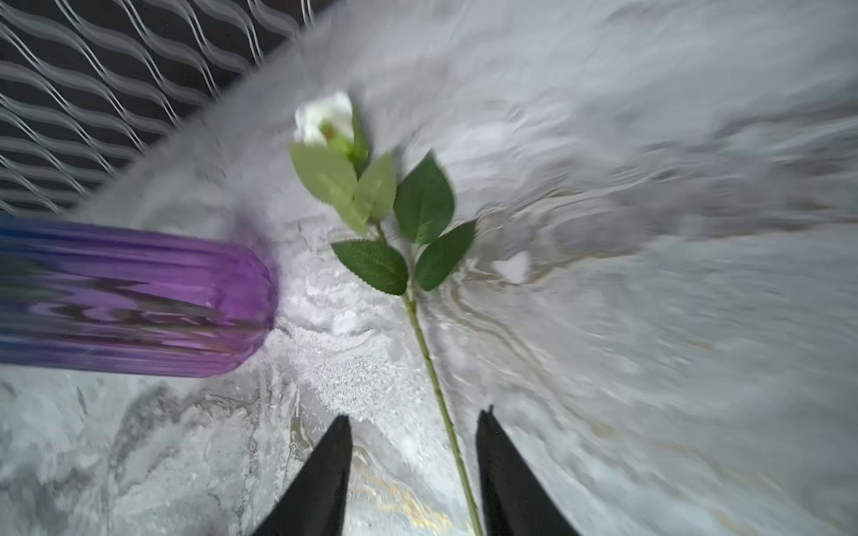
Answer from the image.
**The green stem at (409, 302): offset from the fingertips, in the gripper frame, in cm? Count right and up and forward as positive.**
(-0.7, -2.9, 11.3)

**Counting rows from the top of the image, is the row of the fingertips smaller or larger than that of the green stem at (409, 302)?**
Larger

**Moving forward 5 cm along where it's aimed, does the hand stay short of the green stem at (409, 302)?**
Yes

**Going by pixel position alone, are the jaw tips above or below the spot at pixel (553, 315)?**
Below

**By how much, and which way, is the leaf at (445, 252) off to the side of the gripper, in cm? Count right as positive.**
1.7

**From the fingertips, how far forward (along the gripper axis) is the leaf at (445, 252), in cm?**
12.2

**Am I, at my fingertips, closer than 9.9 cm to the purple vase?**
No

